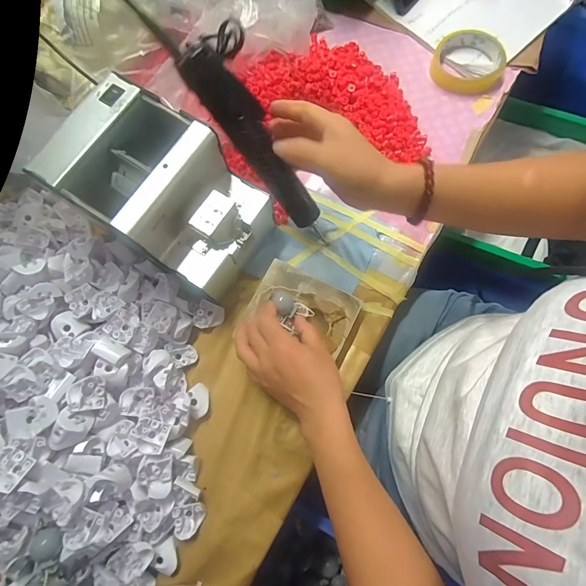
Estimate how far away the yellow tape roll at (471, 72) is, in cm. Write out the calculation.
Opposite edges: (430, 61), (506, 61)
Physical size parallel to the image plane ≈ 10.5 cm
Size in the image = 506 - 430 = 76 px
Focal length ≈ 350 px
Depth = focal length × physical size / size in the image = 350 × 10.5 / 76 = 48.4 cm
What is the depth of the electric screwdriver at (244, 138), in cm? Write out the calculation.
Opposite edges: (181, 54), (325, 240)
Physical size parallel to the image plane ≈ 24.7 cm
Size in the image = √((325 - 181)² + (240 - 54)²) = 235 px
Depth = focal length × physical size / size in the image = 350 × 24.7 / 235 = 36.8 cm
